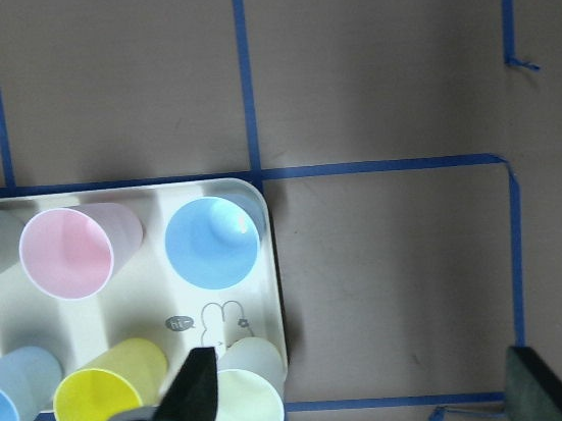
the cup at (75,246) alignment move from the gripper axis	0.246 m to the left, then 0.028 m down
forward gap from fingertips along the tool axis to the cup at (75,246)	0.268 m
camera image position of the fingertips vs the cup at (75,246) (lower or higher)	lower
